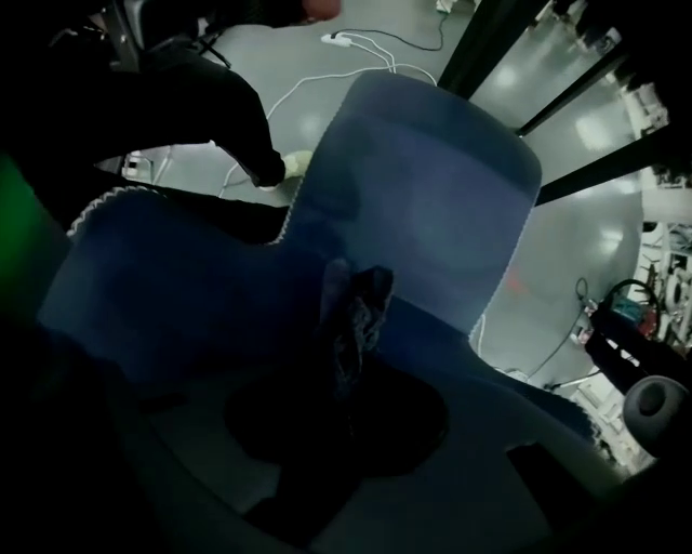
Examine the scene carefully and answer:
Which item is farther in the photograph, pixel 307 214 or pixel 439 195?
pixel 307 214

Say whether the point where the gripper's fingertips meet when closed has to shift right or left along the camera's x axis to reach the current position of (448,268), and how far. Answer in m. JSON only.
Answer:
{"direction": "right", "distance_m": 0.166}

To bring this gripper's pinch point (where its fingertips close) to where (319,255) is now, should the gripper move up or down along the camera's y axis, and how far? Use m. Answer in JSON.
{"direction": "up", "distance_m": 0.080}

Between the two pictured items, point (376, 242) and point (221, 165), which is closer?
point (376, 242)

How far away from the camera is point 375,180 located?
0.741 feet

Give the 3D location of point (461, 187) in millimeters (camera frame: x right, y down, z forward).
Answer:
(178, -130, 202)

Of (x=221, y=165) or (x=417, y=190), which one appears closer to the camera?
(x=417, y=190)

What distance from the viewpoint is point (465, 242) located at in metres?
0.216

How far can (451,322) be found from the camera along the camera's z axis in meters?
0.236

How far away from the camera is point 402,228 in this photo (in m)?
0.231

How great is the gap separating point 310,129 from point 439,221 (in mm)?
756

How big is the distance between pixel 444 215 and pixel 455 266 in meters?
0.080

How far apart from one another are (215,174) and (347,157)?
0.995 metres

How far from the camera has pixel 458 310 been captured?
232 mm

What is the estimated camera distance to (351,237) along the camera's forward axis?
24.8cm

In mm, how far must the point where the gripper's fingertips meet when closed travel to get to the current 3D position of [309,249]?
189

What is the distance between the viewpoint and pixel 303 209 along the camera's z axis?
25.7 cm

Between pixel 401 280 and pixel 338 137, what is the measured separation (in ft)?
0.831

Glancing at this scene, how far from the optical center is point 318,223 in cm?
25.6

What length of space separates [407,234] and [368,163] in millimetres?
124

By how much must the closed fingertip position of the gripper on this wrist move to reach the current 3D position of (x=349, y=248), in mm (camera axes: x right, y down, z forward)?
(15, -91, 145)

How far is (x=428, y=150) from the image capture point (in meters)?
0.200

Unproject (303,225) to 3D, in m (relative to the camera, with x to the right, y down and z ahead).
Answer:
(-0.069, -0.079, 0.262)

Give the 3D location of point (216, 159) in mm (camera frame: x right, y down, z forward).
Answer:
(-762, -673, 703)

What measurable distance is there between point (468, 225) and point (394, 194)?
12.6 cm
